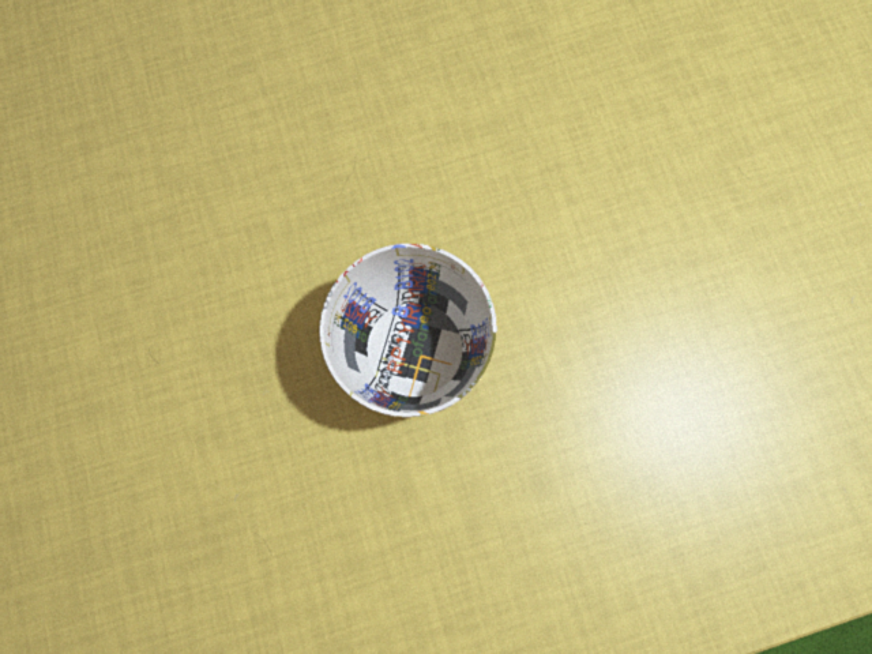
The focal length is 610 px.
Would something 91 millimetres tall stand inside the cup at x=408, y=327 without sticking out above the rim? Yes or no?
no

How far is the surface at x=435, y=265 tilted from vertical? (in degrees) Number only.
6

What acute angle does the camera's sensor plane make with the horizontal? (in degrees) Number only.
12

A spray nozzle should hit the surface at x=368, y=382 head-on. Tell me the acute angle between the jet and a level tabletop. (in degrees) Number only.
22

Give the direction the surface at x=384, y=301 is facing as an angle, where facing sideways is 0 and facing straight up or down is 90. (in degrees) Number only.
25

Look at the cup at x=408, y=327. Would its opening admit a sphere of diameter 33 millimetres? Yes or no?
yes

